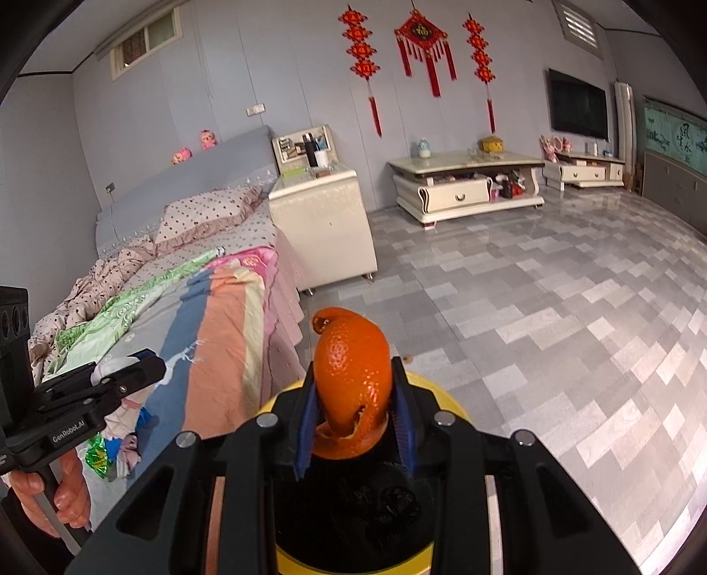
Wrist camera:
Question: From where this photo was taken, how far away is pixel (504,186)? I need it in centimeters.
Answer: 190.9 cm

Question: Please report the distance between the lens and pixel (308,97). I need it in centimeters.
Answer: 179.8 cm

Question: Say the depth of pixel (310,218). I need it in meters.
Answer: 1.272 m

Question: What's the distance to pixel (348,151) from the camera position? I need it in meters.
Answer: 2.129 m

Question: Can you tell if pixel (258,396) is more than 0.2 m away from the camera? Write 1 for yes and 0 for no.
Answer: 1

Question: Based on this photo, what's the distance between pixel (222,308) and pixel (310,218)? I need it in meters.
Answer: 0.811 m

